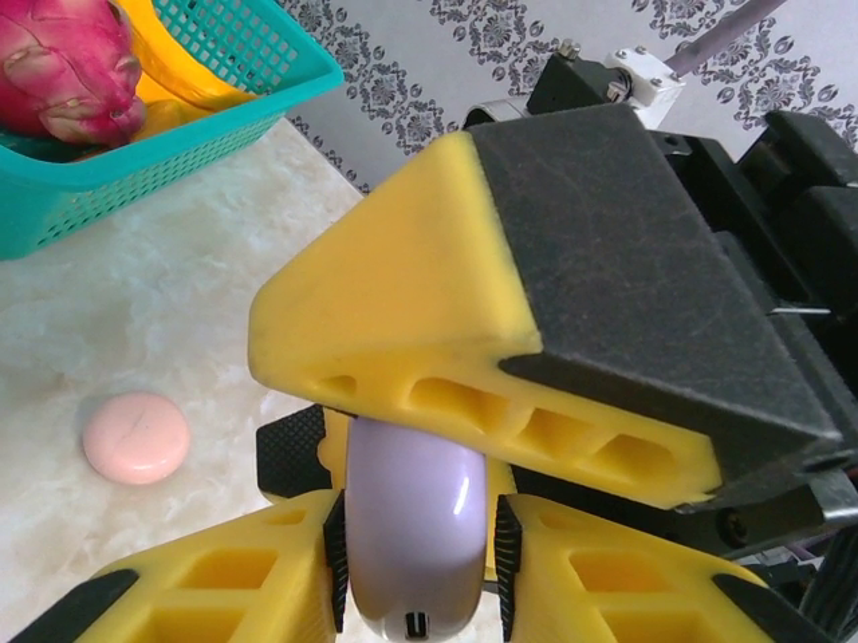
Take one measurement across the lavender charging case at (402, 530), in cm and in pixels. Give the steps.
Real size ≈ 2.0 cm
Edge pixels: (345, 530), (487, 530)
Apparent size = 487 - 345 = 142 px
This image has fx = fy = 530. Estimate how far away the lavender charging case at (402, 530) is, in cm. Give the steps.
Distance from the camera = focal length * real size / apparent size = 530 * 2.0 / 142 = 7.5 cm
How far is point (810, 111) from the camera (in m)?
0.482
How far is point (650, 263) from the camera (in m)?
0.062
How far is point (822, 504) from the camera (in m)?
0.075
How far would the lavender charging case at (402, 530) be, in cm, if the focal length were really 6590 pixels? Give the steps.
Distance from the camera = focal length * real size / apparent size = 6590 * 2.0 / 142 = 92.8 cm
